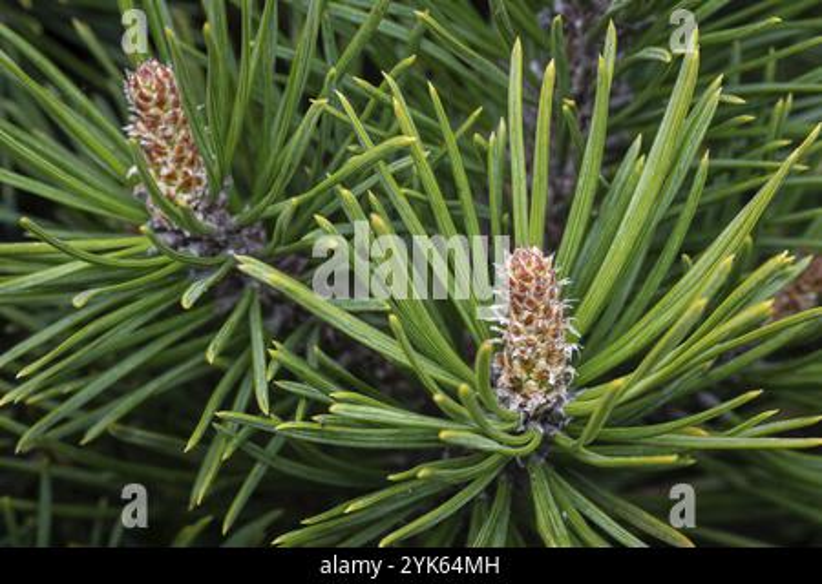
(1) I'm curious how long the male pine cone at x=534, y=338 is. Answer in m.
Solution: Roughly 0.020 meters
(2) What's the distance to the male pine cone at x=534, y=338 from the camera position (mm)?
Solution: Roughly 196 millimeters
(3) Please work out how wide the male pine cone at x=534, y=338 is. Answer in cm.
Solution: Roughly 0.8 centimeters
